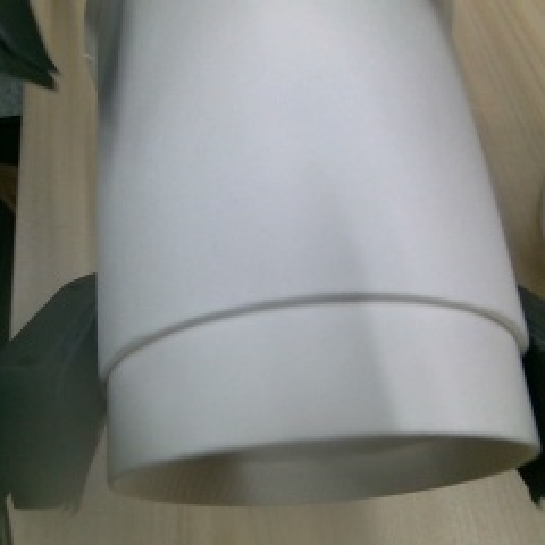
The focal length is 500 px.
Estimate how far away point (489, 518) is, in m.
0.149
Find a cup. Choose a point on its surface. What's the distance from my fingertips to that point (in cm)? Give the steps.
Where the fingertips would meet: pixel (281, 300), depth ≈ 11.2 cm
Cup: pixel (307, 262), depth ≈ 5.7 cm
Forward = object depth - fingertip depth = 5.7 - 11.2 = -5.5 cm
Right of the fingertips ≈ -0.1 cm
Down from the fingertips ≈ -0.8 cm
Total distance = sqrt(forward^2 + right^2 + down^2) = sqrt((-5.5)^2 + (-0.1)^2 + (-0.8)^2) = 5.6 cm
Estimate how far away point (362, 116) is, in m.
0.063
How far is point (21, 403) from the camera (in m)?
0.064
